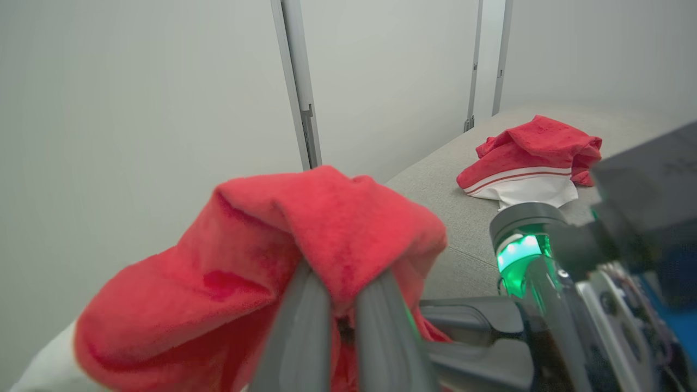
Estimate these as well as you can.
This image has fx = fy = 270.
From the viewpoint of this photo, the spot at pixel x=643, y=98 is 95.3 cm away.
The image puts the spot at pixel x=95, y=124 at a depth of 41.0 cm.
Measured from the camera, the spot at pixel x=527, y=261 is 13.7 cm away.
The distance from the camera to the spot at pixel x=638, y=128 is 70.5 cm.
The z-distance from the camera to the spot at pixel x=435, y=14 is 101.2 cm.
